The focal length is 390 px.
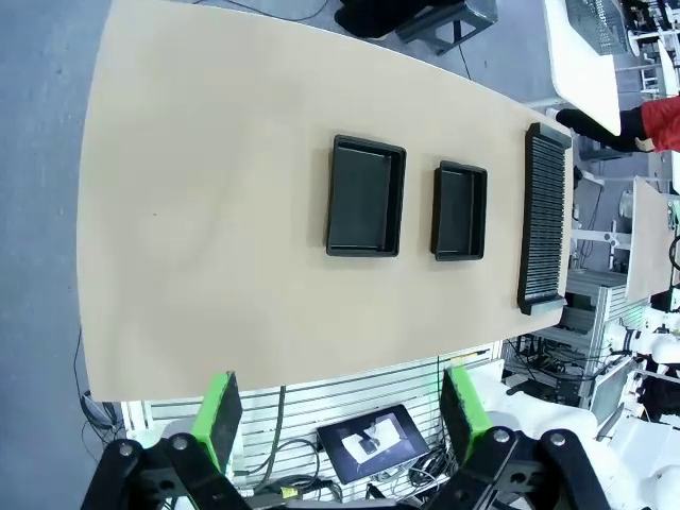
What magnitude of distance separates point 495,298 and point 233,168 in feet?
2.144

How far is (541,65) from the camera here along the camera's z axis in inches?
90.84

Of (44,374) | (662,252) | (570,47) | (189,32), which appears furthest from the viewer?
(662,252)

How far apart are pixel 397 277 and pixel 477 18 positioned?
1.408 metres

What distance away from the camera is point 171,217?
0.489 m

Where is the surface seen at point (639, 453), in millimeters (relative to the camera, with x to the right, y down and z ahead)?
(1696, 1096, 1477)

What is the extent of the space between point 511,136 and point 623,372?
1.889 meters

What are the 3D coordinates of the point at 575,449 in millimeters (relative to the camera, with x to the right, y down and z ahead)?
(63, 51, 80)

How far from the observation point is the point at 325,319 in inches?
24.76

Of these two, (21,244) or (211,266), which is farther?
(21,244)

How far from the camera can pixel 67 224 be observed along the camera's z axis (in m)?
1.086

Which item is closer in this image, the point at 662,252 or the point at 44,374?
the point at 44,374

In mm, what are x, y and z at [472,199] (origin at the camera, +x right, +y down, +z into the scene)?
(278, -128, 766)

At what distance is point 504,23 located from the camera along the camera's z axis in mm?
2064

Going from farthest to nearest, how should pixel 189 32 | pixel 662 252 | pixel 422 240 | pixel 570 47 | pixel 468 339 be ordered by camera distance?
pixel 662 252 > pixel 570 47 > pixel 468 339 > pixel 422 240 > pixel 189 32

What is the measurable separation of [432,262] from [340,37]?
45.3 cm

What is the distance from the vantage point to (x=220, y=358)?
54.8 cm

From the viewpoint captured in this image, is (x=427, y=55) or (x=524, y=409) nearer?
(x=524, y=409)

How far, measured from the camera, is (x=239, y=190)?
533mm

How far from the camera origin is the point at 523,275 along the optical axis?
2.890ft

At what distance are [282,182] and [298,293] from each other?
0.575ft

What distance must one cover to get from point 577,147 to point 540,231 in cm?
247.6

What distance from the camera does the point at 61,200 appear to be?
3.484ft
